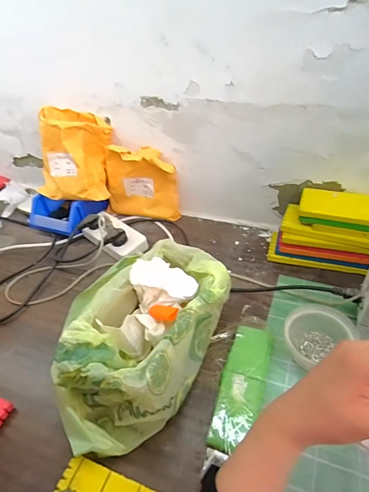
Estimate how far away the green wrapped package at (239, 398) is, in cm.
46.1
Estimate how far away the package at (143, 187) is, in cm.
74.2
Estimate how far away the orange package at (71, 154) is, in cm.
72.0
